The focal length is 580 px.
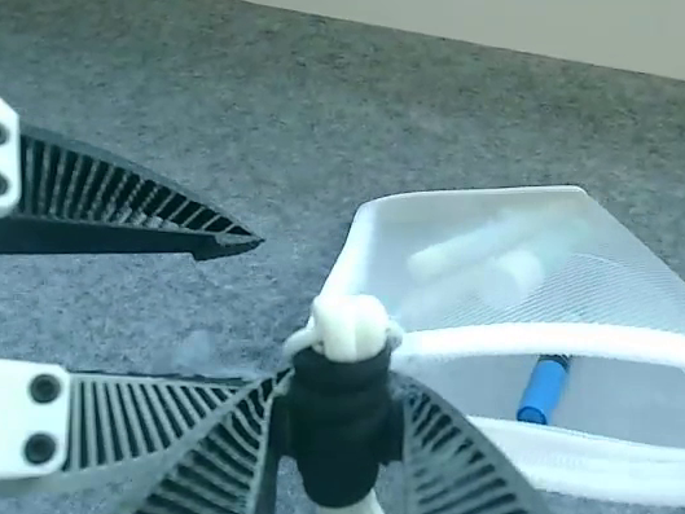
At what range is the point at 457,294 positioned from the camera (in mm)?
251

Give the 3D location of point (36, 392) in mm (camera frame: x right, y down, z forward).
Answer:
(-57, 26, 113)

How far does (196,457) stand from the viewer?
9.0 cm

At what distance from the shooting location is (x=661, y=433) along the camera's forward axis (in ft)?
0.75

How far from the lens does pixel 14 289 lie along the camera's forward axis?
32.3 cm

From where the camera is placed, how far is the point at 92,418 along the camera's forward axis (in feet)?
0.39

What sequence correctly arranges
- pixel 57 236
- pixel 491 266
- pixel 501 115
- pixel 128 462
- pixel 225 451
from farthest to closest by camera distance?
pixel 501 115 → pixel 491 266 → pixel 57 236 → pixel 128 462 → pixel 225 451

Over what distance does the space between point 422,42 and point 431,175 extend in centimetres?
17.1

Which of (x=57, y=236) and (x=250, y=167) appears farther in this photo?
(x=250, y=167)

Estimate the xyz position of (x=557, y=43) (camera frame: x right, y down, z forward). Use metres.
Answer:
(0.169, -0.168, 0.454)

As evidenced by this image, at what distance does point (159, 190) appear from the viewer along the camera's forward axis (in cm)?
14.9

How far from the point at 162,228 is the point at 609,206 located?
0.28 metres

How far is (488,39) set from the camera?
475 mm

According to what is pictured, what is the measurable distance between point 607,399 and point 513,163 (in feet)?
0.60

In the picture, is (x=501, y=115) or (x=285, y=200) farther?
(x=501, y=115)

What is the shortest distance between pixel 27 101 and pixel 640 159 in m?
0.44

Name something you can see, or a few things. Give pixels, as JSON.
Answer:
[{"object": "blue pen", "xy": [544, 387]}, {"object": "white cord knot", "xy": [350, 326]}]

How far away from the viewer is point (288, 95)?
0.44 meters
